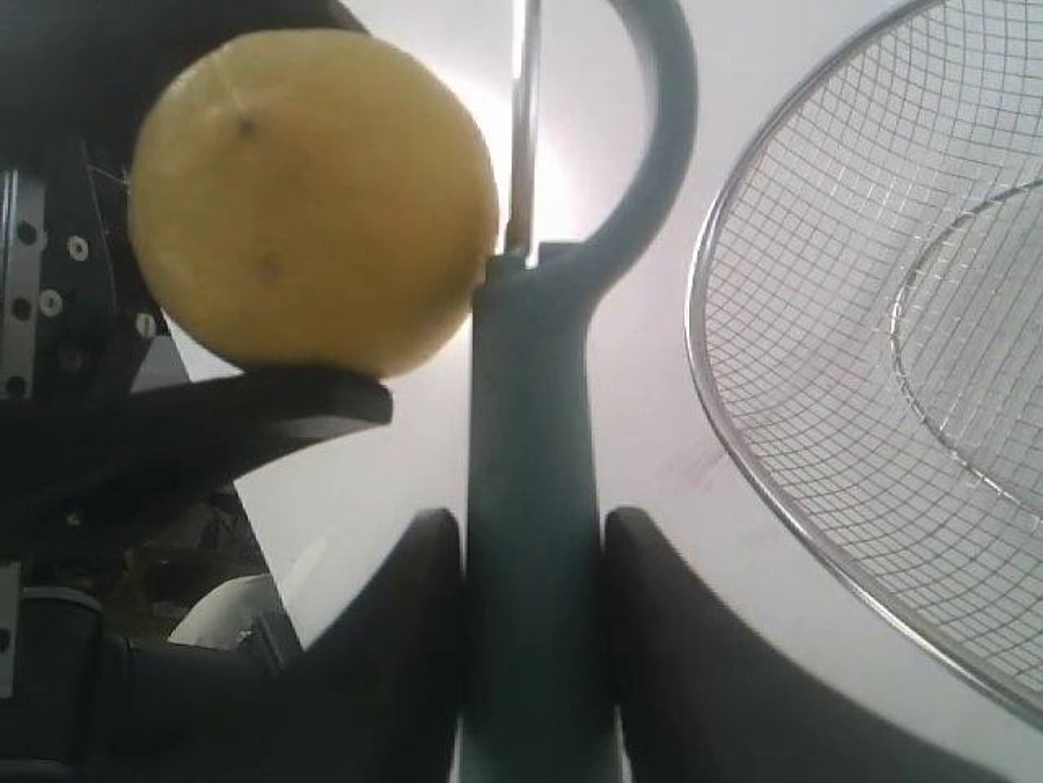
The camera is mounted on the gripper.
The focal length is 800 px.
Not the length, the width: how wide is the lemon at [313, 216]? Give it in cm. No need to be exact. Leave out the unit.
5
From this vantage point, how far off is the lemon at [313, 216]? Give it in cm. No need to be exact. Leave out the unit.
11
